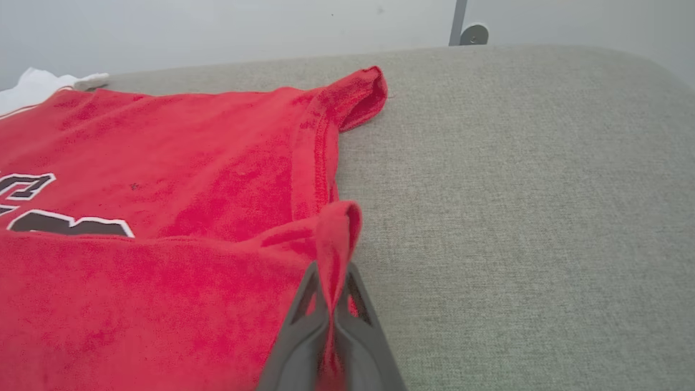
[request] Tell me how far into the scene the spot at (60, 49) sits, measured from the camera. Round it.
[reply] Approx. 48 cm
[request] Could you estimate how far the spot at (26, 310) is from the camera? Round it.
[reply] Approx. 15 cm
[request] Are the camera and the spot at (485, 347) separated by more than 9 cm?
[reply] Yes
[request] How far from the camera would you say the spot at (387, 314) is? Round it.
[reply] Approx. 17 cm
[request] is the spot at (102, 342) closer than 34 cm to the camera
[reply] Yes
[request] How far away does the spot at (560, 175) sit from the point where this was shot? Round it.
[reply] Approx. 23 cm
